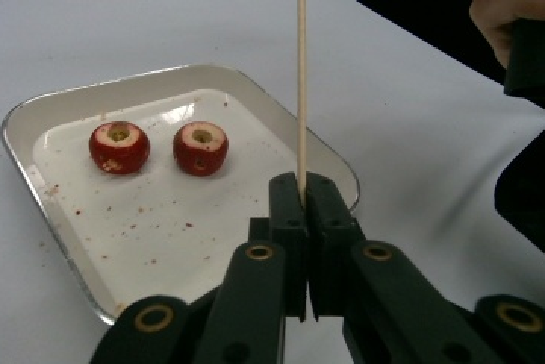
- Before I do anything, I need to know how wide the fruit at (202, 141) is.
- roughly 2.9cm
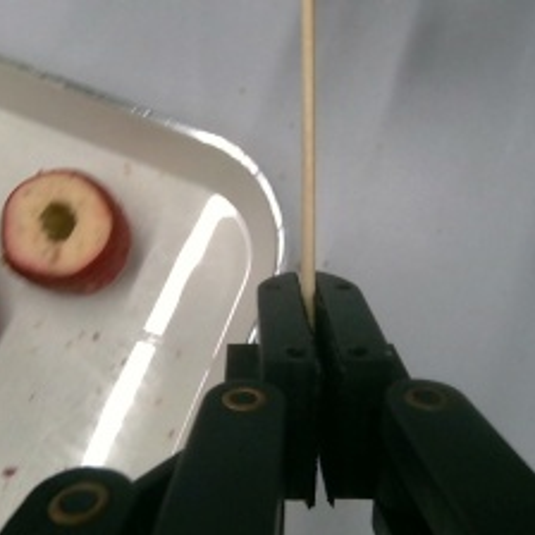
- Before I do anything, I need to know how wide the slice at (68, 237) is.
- roughly 2.9cm
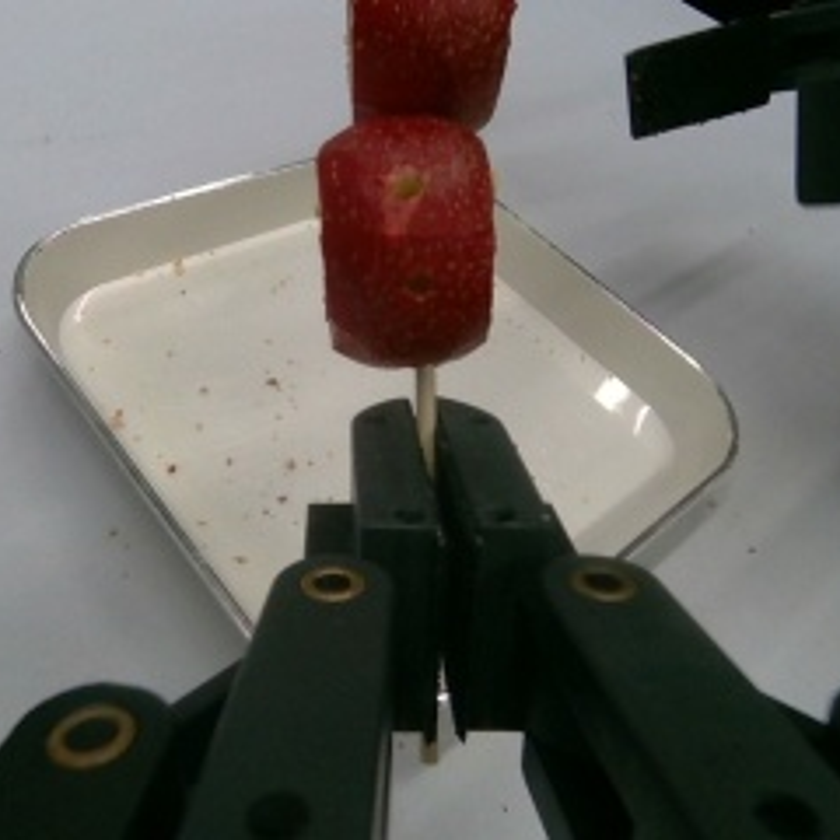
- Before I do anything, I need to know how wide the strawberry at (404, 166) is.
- roughly 1.9cm
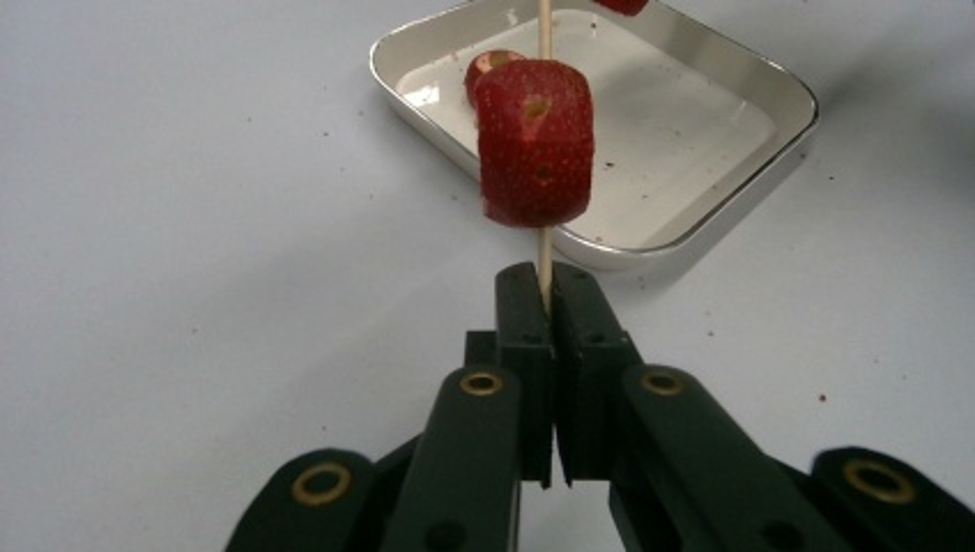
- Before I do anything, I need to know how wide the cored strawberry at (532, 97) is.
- roughly 1.7cm
